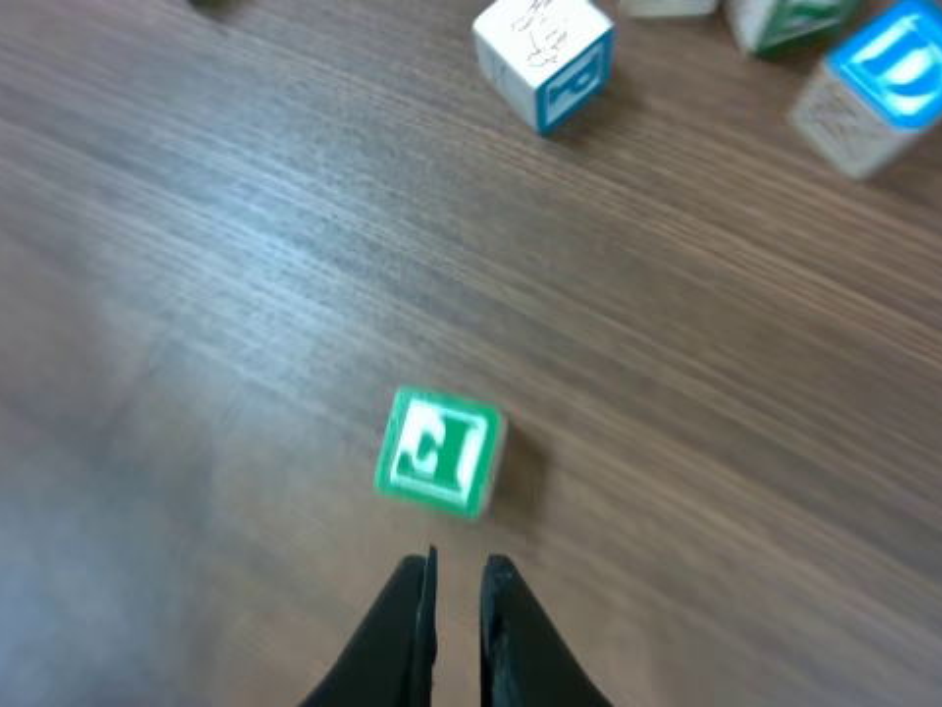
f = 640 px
Splitting the image with a vertical line between the green cube at 448,431 and the blue-faced cube at 909,67, is the blue-faced cube at 909,67 in the left or right part?
right
A person stands across from the camera looking straight at it. To that person, is the blue-faced cube at 909,67 on the left or right side of the green cube at 448,431?
left
